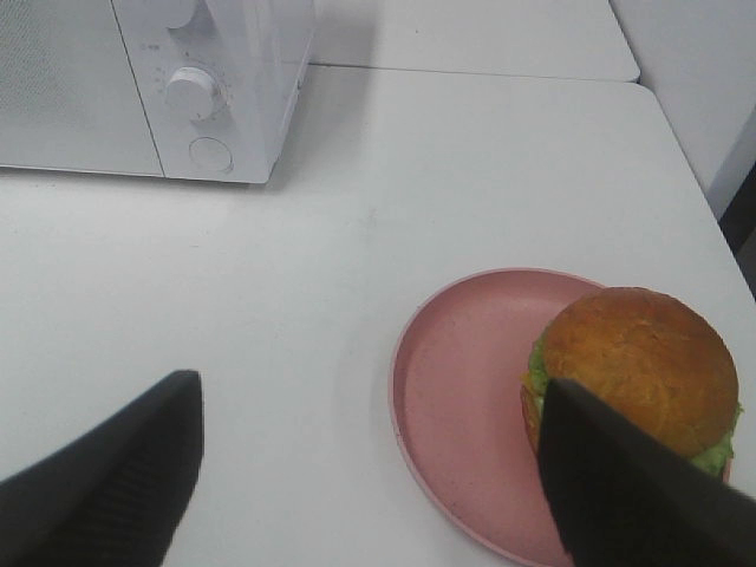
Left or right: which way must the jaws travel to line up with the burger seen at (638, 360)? right
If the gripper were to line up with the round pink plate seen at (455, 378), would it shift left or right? right
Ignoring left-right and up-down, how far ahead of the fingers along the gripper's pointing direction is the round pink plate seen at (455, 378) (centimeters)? 24.9
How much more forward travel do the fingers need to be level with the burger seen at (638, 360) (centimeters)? 16.6
